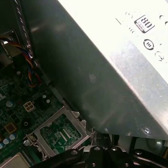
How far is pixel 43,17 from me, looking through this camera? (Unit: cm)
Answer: 9.4 cm
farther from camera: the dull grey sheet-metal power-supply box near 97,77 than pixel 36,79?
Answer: No
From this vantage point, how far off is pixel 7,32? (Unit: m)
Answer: 0.161 m
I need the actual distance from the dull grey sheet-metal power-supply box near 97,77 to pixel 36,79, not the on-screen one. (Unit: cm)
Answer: 13.0 cm
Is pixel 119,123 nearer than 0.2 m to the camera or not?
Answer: Yes
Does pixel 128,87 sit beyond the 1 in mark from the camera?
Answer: Yes
